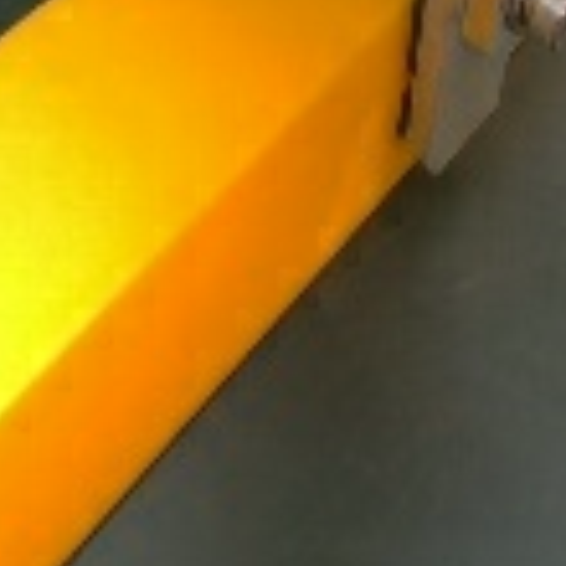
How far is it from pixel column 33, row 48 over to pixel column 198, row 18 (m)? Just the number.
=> 0.023
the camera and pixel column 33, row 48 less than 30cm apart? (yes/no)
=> Yes.
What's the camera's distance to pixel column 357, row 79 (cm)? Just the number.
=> 11.4
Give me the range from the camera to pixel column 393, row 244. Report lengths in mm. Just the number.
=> 143
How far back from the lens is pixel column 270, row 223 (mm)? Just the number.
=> 115
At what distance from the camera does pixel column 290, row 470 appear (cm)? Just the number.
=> 12.7
